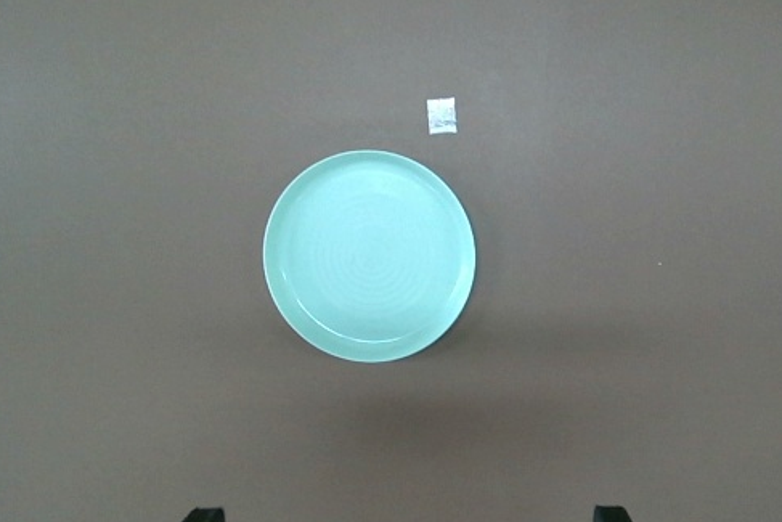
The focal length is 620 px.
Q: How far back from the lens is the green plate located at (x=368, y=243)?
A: 55.0 centimetres.
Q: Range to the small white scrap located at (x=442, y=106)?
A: 53.4 centimetres.
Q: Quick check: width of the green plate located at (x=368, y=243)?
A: 18.3 centimetres.
